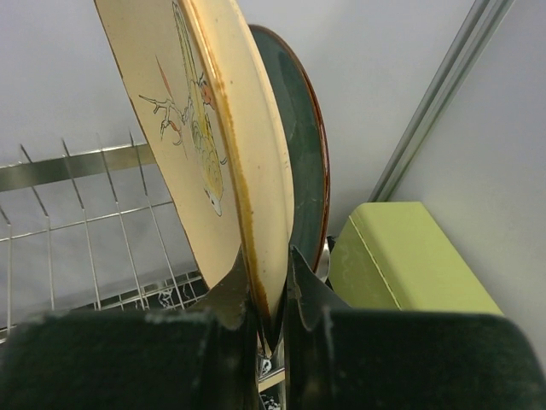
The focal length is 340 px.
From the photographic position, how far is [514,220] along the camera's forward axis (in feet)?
1.550

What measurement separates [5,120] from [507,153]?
59.8 cm

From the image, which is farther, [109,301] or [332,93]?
[109,301]

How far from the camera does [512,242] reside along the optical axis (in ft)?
1.577

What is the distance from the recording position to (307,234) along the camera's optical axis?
0.180m

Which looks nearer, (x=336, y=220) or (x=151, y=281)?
(x=151, y=281)

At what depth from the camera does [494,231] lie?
50.3 centimetres

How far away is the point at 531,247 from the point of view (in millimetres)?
458

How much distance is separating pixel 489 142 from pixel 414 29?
19.6cm

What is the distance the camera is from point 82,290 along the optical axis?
0.544 metres

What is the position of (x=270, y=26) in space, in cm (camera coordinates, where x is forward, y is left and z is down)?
(35.2, 0.7, -19.3)

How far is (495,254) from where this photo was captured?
1.667 ft

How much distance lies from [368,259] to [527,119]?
11.44 inches

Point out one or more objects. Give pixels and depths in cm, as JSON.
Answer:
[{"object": "dish rack", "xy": [78, 165], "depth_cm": 31.7}, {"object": "teal plate", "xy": [303, 145], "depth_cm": 17.9}]

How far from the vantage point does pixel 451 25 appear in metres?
0.449

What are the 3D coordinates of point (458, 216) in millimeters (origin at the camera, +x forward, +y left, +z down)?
(554, -304, 13)

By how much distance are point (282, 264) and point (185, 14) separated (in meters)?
0.074

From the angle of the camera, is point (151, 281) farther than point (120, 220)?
Yes
